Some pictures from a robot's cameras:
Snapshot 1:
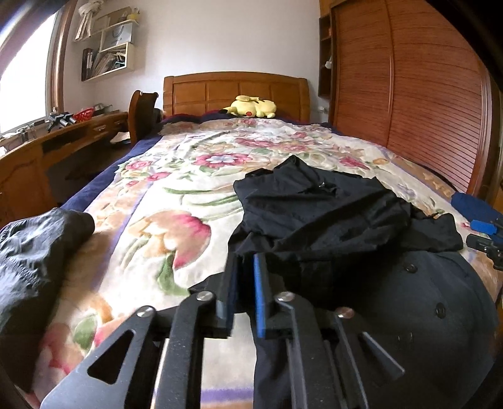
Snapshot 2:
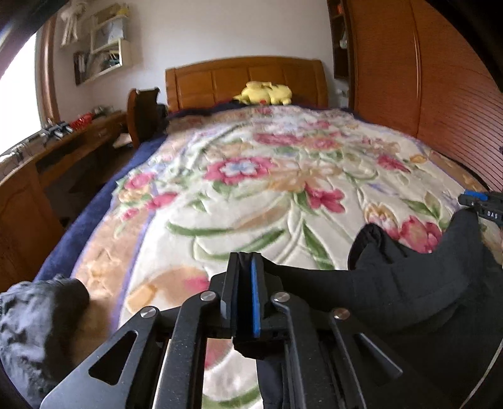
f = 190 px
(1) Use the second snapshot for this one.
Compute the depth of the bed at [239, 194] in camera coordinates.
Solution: 0.401 metres.
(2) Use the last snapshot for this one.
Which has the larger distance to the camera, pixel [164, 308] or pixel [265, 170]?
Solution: Pixel [265, 170].
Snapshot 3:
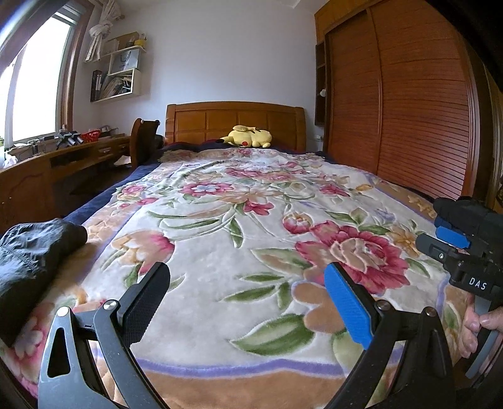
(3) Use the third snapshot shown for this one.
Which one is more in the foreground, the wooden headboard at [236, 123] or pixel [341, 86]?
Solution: Pixel [341, 86].
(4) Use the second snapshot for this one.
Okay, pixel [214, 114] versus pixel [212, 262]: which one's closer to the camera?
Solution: Pixel [212, 262].
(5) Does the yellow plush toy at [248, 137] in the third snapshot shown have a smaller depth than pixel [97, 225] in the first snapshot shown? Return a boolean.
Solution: False
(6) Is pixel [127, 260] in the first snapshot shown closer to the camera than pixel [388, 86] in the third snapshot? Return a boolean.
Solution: True
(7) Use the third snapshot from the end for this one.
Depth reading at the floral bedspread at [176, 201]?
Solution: 0.386 metres.
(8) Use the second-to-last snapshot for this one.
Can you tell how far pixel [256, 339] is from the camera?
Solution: 0.061 metres.
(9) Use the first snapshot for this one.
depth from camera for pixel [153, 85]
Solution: 1.409 metres.
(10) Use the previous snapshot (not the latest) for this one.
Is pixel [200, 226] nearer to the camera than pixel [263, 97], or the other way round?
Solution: Pixel [200, 226].
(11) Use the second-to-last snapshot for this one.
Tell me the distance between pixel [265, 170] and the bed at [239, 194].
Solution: 0.126 metres.
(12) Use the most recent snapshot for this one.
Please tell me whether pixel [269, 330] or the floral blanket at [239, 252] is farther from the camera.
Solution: The floral blanket at [239, 252].
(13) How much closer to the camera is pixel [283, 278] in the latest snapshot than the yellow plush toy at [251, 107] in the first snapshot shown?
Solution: 1.188 metres.
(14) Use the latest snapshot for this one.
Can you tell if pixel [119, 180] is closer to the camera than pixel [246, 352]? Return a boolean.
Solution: False
